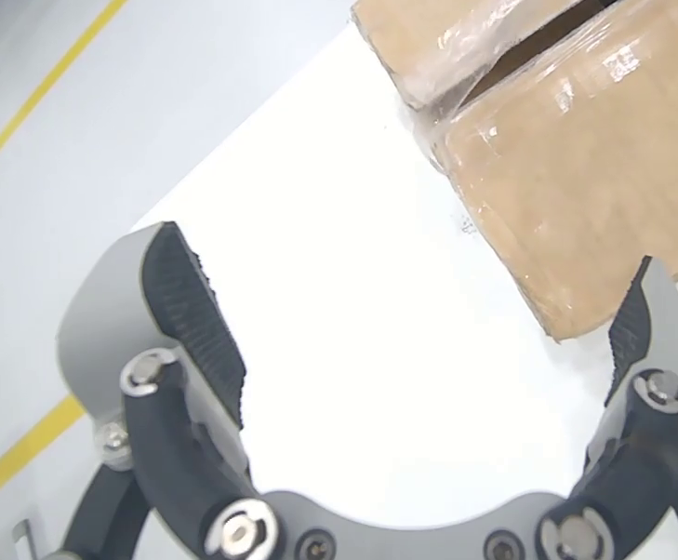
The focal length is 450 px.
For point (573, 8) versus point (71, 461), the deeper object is point (71, 461).
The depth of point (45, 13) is 226.1 cm.
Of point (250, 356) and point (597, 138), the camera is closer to point (597, 138).
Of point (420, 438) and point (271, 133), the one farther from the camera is point (271, 133).
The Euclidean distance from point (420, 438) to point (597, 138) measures 29.0 cm.
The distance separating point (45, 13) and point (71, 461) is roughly 211.1 cm.
